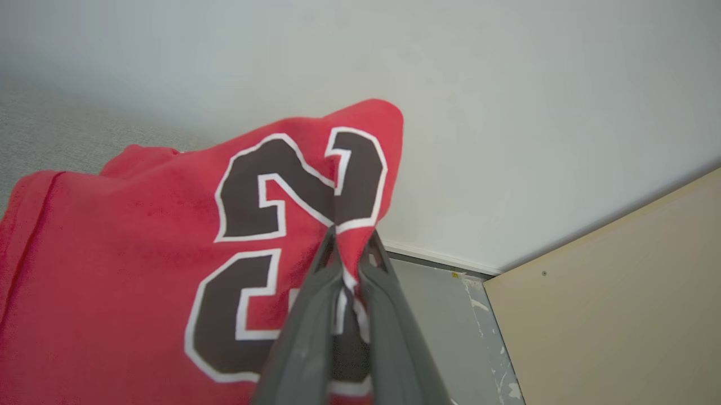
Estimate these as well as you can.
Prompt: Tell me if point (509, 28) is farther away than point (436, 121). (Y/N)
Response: N

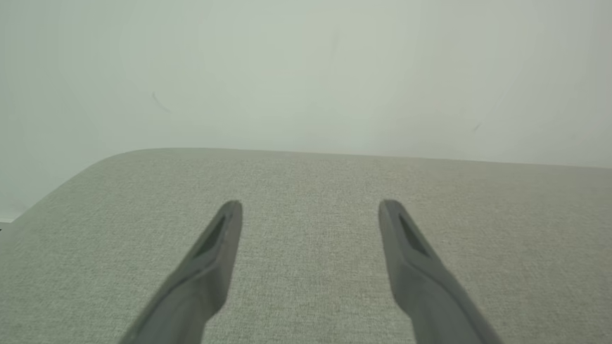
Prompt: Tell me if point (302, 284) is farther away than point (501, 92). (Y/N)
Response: N

